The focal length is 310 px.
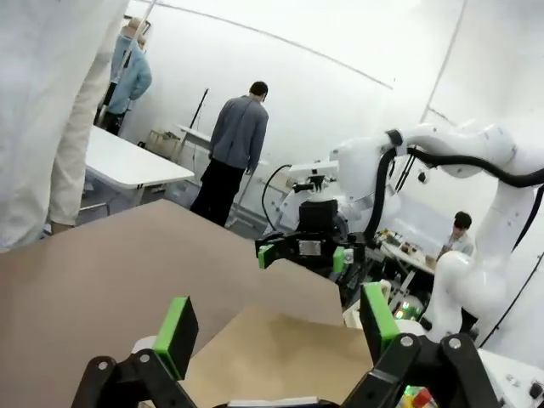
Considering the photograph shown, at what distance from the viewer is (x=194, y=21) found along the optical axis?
3.847 metres

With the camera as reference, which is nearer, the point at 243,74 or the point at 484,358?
the point at 484,358

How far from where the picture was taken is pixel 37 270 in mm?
360

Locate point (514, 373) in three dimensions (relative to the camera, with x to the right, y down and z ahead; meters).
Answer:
(0.923, 0.634, 0.795)

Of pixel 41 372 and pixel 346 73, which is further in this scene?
pixel 346 73

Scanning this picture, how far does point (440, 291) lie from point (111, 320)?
2.419ft

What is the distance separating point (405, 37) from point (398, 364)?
14.365 feet

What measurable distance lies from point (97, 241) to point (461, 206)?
10.642 feet

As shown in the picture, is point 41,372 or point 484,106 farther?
point 484,106

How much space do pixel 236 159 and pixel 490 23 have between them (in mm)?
4034

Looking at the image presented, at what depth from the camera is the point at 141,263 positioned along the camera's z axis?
21.16 inches

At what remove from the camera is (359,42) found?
3548 millimetres

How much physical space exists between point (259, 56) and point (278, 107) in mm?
772

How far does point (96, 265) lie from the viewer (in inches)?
17.98

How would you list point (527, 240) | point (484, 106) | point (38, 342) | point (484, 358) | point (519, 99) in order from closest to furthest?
point (38, 342)
point (484, 358)
point (527, 240)
point (519, 99)
point (484, 106)

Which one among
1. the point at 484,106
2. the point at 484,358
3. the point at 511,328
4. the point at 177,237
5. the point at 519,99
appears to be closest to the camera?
the point at 177,237

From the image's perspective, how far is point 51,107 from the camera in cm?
36.0

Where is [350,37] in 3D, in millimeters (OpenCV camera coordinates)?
(1000, -2262, 3560)

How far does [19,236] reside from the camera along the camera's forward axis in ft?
1.316

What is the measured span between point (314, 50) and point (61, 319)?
411.6 centimetres

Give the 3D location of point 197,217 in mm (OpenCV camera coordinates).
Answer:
(-231, 25, 899)

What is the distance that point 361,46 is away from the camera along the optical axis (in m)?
3.557

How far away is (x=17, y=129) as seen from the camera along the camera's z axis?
31.5cm
